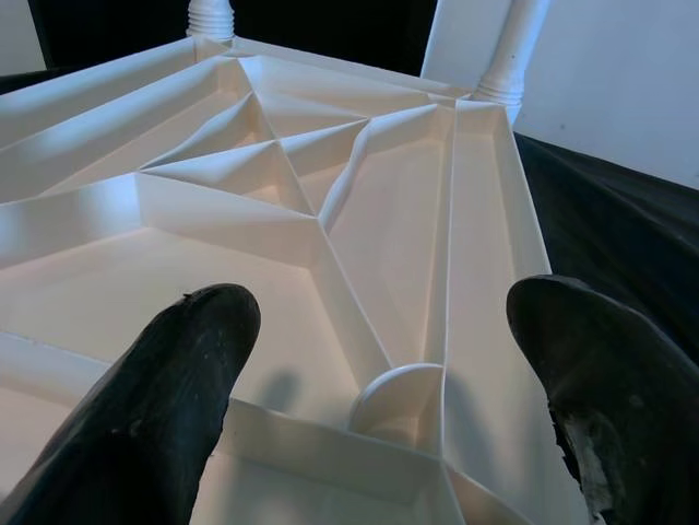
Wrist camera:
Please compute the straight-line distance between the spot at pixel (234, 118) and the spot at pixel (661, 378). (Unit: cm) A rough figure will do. 30
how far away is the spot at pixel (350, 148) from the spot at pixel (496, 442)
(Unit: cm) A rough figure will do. 21
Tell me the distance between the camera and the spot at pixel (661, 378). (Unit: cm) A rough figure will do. 6
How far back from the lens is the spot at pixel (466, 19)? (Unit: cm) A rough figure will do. 49
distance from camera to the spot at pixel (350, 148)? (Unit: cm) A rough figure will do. 29
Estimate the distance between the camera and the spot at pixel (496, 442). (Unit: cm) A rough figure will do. 14
